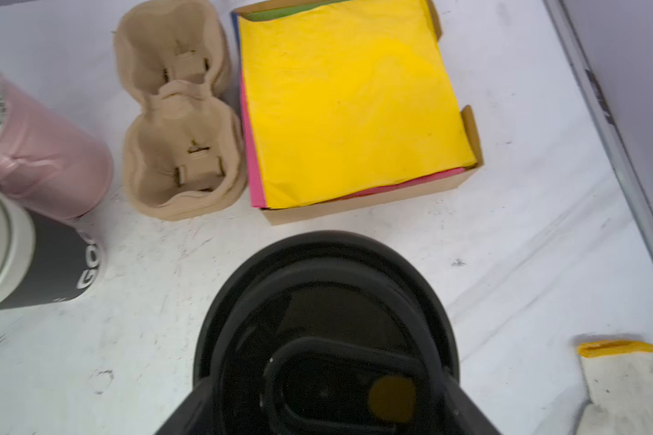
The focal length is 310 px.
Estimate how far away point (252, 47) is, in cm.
31.0
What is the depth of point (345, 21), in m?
0.319
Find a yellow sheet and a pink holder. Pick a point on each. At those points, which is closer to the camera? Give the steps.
Yellow sheet: at (350, 96), depth: about 29.9 cm
Pink holder: at (45, 164), depth: about 25.1 cm
Comparison: 25.1 < 29.9
Closer: pink holder
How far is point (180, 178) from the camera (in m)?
0.313
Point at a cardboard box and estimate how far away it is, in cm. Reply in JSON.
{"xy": [278, 217], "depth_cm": 29.0}
